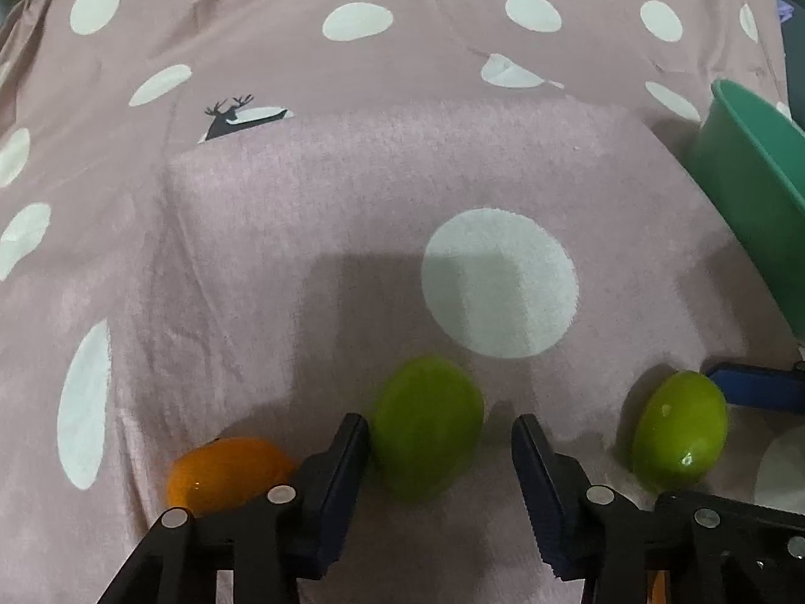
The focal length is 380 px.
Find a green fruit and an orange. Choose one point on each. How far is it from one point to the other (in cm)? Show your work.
Green fruit: at (428, 420), depth ~ 10.6 cm
Orange: at (227, 472), depth ~ 9.0 cm
Difference across the image ~ 6.0 cm
Depth difference = 10.6 - 9.0 = 1.6 cm
Total distance = sqrt(difference across the image**2 + depth difference**2) = sqrt(6.0**2 + 1.6**2) = 6.2 cm
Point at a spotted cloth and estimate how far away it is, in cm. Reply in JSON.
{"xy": [271, 157], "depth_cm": 15.5}
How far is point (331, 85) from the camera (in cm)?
22.7
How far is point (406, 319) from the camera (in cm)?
14.9
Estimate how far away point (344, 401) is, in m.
0.132
